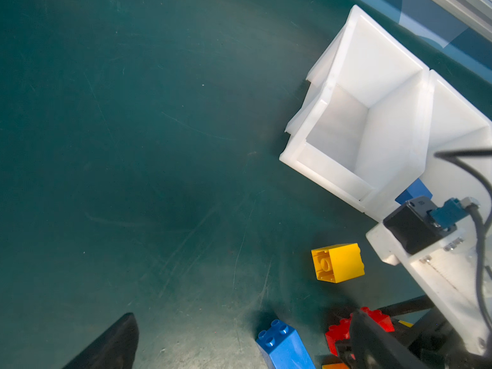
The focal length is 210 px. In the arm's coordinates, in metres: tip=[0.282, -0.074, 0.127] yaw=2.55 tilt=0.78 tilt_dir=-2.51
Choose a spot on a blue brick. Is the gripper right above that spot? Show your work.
Blue brick: at (279, 341)
Spot straight below the gripper: (205, 274)
Gap right in the image ≈ 0.062 m
Gap up in the image ≈ -0.051 m
Image right, in the arm's axes = (cos(yaw), sin(yaw)) = (cos(2.55), sin(2.55)) = (-0.830, 0.558)
Image up, in the arm's axes = (-sin(yaw), cos(yaw)) = (-0.558, -0.830)
Move = gap right × image right + gap up × image up = 0.062 × (-0.830, 0.558) + (-0.051) × (-0.558, -0.830) = (-0.023, 0.077) m
Target = tip + move = (0.282, -0.074) + (-0.023, 0.077) = (0.259, 0.003) m
Distance to move = √((-0.023)² + 0.077²) = 0.080 m
Lined up (within 0.02 m)? 0.080 ≥ 0.02, so no
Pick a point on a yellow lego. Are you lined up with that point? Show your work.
Yellow lego: at (338, 265)
Spot straight below the gripper: (205, 274)
Gap right in the image ≈ 0.131 m
Gap up in the image ≈ 0.005 m
Image right, in the arm's axes = (cos(yaw), sin(yaw)) = (cos(2.55), sin(2.55)) = (-0.830, 0.558)
Image up, in the arm's axes = (-sin(yaw), cos(yaw)) = (-0.558, -0.830)
Move = gap right × image right + gap up × image up = 0.131 × (-0.830, 0.558) + 0.005 × (-0.558, -0.830) = (-0.112, 0.069) m
Target = tip + move = (0.282, -0.074) + (-0.112, 0.069) = (0.170, -0.005) m
Distance to move = √((-0.112)² + 0.069²) = 0.132 m
Lined up (within 0.02 m)? 0.132 ≥ 0.02, so no
